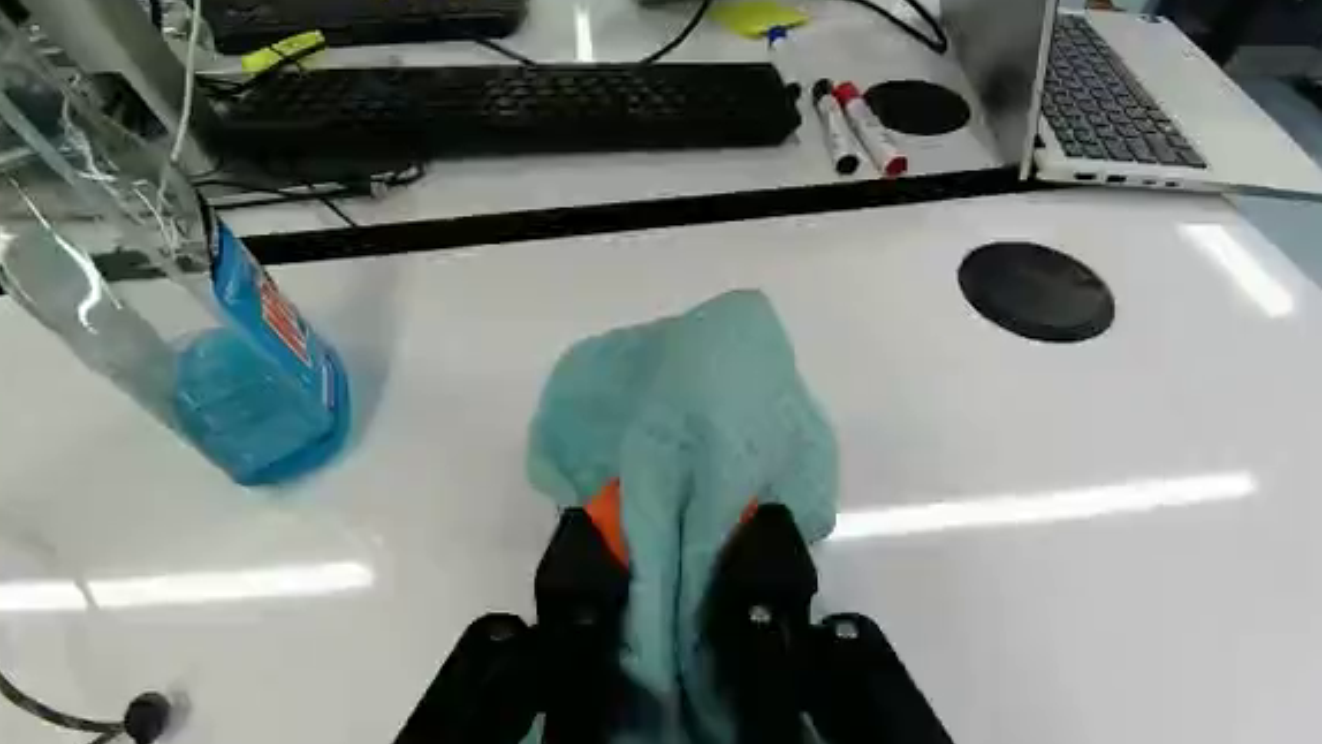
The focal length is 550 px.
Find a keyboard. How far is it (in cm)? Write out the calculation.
Pixel: (512, 104)
Opposite edges: (210, 121), (795, 110)
Apparent size = √((795 − 210)² + (121 − 110)²) = 585 px
Real size ≈ 43.8 cm
Depth = focal length × real size / apparent size = 550 × 43.8 / 585 = 41.2 cm
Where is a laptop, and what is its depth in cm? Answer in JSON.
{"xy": [1155, 100], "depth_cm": 44.7}
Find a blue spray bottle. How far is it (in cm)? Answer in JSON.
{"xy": [259, 378], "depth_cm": 23.2}
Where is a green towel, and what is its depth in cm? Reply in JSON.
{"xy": [682, 401], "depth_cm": 13.6}
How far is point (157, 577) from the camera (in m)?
0.246
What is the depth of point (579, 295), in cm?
34.9
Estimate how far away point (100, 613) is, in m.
0.236
